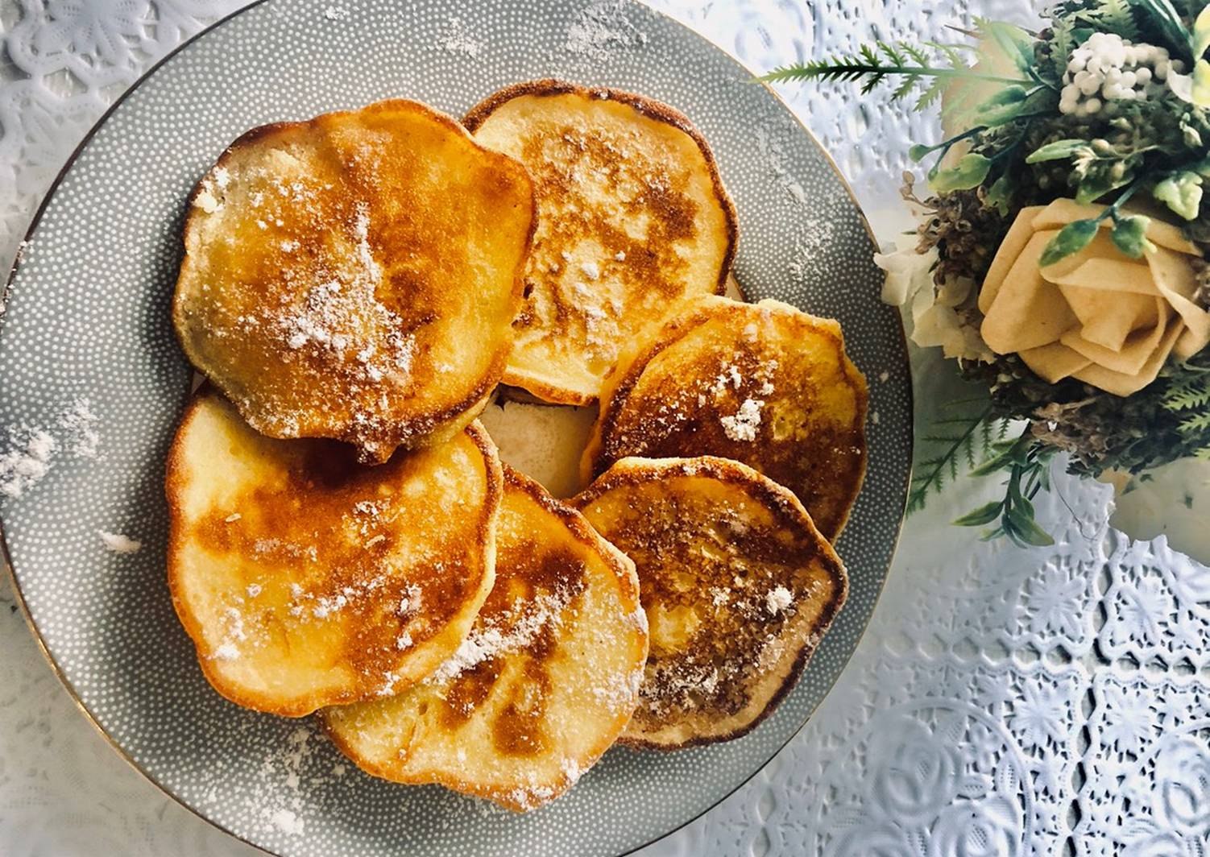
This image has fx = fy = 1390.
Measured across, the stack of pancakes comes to 21.1 cm.
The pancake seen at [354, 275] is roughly 10.5 cm across.
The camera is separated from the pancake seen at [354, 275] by 40.3 cm.
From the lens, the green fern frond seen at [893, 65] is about 39.9 cm away.
